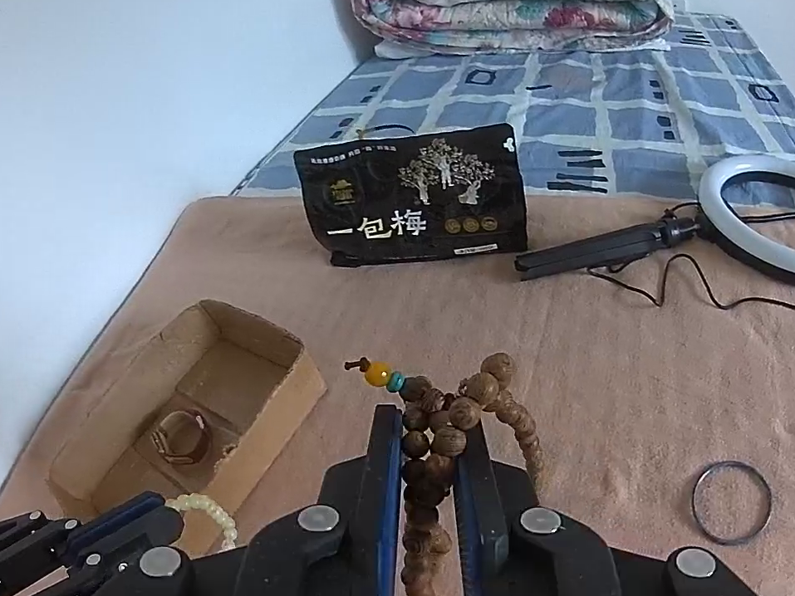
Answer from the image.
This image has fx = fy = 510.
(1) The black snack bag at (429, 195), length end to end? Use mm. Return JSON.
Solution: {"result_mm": 237}
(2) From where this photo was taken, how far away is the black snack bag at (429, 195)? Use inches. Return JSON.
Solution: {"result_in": 21}
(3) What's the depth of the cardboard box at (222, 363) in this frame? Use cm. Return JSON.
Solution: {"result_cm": 51}
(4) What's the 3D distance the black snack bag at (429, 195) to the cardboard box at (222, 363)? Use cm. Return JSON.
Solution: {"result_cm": 28}
